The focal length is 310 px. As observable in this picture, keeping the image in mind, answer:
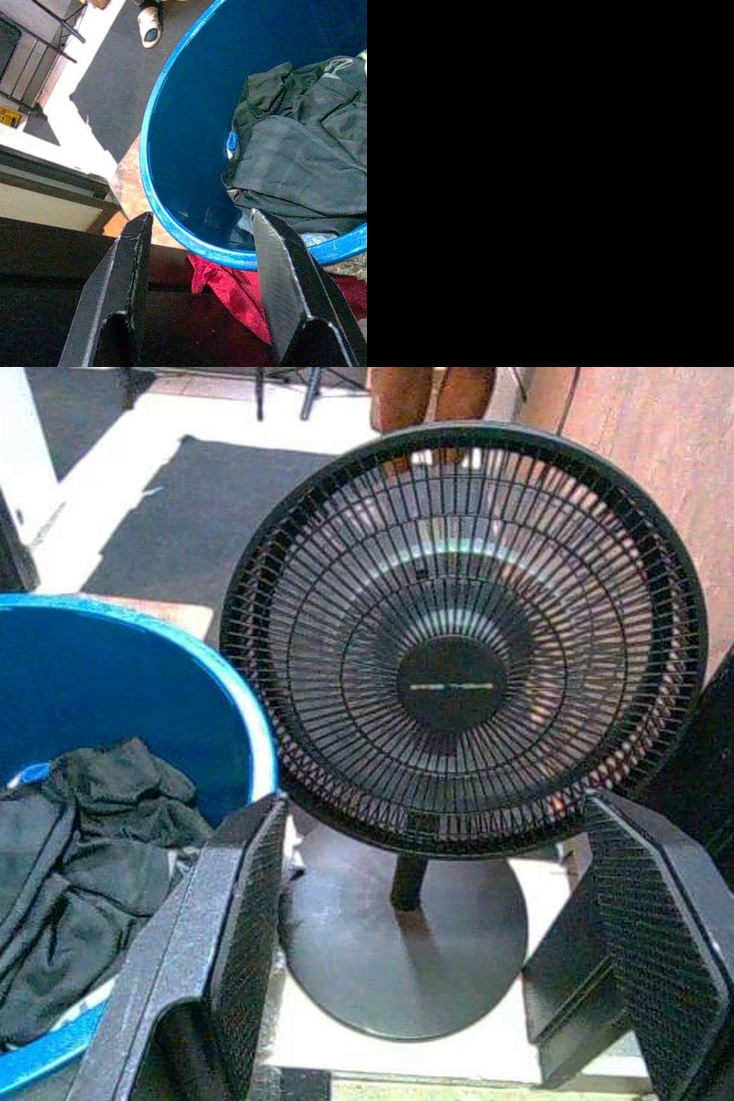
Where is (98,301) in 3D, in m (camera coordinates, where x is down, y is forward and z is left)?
(0.026, 0.069, 0.019)

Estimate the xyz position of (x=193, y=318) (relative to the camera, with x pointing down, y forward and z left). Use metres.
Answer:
(0.168, 0.393, -0.013)

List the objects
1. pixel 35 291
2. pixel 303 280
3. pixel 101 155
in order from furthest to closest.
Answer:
pixel 101 155 > pixel 35 291 > pixel 303 280

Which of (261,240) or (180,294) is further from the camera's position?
(180,294)

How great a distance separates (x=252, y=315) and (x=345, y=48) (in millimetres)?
359

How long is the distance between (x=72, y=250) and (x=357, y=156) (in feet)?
1.123

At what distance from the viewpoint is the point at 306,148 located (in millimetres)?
343

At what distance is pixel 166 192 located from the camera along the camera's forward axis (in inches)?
13.43

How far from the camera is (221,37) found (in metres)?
0.381

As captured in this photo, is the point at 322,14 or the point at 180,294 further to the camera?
the point at 180,294

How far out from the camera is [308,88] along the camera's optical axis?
394 millimetres

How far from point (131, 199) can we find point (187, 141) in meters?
0.762

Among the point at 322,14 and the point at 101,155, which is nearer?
the point at 322,14

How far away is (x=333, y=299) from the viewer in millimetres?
73

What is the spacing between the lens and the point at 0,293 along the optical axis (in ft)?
0.854

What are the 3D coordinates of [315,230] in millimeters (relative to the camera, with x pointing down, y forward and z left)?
(45, 307, -125)

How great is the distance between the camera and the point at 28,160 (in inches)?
40.04

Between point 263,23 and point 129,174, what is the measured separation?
2.847 feet

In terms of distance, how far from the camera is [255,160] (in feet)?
1.230

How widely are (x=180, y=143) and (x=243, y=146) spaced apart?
0.285 ft

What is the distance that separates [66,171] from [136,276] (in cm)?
111.7

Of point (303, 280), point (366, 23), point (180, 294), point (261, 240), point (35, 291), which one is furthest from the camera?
point (180, 294)

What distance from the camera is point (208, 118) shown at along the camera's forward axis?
1.411 ft
